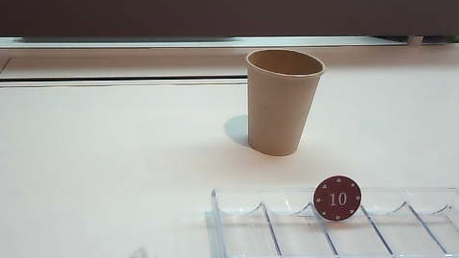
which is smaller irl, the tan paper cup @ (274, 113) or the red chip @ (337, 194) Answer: The red chip
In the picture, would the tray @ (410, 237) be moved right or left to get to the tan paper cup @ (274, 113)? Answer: Left
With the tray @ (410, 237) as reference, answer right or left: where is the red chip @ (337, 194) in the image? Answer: Left
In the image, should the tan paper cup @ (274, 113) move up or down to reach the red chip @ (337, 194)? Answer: Down
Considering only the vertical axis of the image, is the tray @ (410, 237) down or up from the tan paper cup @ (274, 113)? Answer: Down
